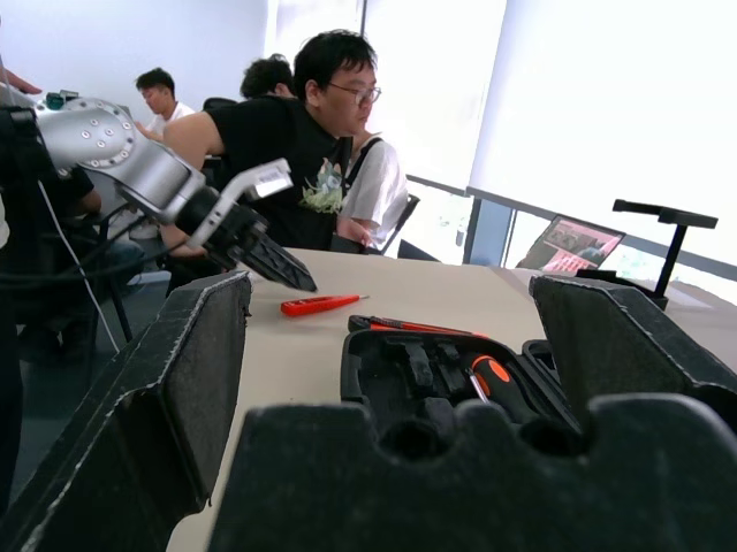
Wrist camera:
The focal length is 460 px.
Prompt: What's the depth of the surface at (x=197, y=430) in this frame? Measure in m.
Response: 0.066 m.

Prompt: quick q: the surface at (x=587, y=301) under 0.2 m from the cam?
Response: Yes.

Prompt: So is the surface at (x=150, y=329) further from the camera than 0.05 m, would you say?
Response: Yes.

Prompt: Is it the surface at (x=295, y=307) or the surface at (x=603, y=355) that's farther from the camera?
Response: The surface at (x=295, y=307).

